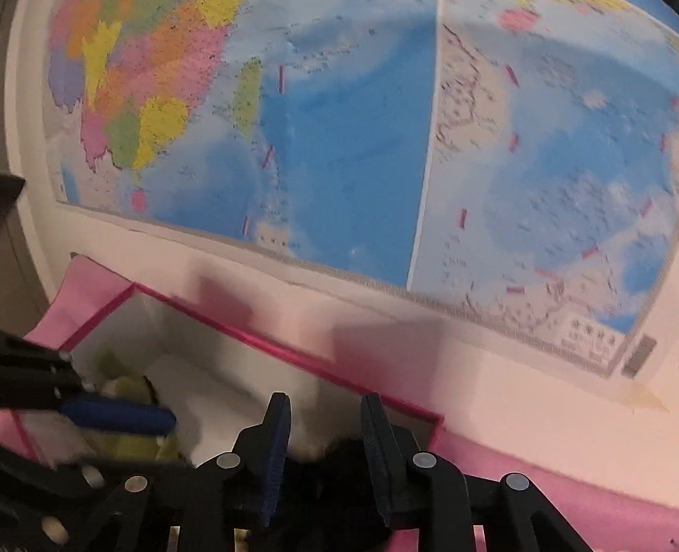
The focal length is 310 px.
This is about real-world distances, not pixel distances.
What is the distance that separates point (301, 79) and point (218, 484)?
0.575 feet

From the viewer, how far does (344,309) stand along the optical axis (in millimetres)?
197

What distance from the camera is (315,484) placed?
16.5 centimetres

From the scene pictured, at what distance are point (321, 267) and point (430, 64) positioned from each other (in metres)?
0.131

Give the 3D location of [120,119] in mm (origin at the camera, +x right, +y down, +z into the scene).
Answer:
(-212, -168, 226)

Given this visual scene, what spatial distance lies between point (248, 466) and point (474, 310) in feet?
0.427

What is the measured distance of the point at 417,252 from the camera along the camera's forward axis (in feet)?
0.511

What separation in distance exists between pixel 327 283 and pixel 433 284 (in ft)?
0.219

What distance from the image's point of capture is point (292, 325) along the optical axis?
23.1 cm

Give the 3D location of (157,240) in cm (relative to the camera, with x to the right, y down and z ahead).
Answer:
(-18.4, -4.2, 27.8)

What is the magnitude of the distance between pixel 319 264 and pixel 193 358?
173mm

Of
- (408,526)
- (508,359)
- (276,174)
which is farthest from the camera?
(276,174)

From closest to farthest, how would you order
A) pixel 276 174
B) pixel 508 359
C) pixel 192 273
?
pixel 508 359 < pixel 276 174 < pixel 192 273

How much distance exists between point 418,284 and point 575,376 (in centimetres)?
10.8

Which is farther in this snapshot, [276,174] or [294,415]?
[294,415]

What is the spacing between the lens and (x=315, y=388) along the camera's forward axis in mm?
189

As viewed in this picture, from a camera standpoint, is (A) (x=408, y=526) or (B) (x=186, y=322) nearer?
(A) (x=408, y=526)

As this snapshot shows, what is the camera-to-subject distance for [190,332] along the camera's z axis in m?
0.240

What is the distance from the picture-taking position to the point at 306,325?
0.730 ft

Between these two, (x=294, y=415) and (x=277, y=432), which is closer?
(x=277, y=432)

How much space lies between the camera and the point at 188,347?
0.261m

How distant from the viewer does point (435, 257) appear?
151 millimetres

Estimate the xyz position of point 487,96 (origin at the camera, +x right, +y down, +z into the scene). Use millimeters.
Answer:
(62, -79, 106)
